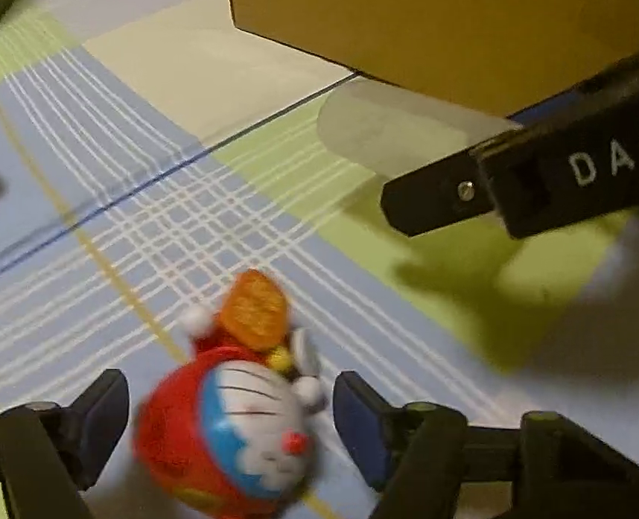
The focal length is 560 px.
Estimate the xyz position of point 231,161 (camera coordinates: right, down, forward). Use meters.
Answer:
(-0.041, -0.047, 0.260)

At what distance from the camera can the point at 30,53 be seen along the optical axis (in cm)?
34.6

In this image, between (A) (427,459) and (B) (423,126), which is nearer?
(A) (427,459)

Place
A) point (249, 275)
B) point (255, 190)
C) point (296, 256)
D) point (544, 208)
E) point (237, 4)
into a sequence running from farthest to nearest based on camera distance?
point (237, 4) > point (255, 190) > point (296, 256) > point (249, 275) > point (544, 208)

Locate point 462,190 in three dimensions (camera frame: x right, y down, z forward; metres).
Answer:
(0.039, -0.018, 0.148)

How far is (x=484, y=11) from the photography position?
23.5 centimetres

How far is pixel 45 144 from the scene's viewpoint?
0.889ft

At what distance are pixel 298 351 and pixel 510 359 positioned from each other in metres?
0.081

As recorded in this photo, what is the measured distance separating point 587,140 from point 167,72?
283 mm

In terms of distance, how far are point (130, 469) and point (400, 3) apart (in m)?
0.245

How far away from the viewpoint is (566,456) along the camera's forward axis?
0.085m

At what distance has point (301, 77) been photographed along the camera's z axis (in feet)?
1.031

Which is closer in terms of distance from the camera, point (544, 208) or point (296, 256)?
point (544, 208)

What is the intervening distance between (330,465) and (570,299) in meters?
0.115

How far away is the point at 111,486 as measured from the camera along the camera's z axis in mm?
153

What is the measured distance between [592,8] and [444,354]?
15.5cm

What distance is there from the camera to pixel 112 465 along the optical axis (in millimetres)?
158

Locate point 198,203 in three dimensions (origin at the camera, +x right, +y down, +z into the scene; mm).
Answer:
(-53, -25, 241)

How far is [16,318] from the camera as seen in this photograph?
0.641 feet

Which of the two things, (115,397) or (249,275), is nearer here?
(115,397)

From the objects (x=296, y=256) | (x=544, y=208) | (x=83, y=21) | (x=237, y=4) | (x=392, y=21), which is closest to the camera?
(x=544, y=208)

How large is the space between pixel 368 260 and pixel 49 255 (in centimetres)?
13.4

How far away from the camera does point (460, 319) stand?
200mm
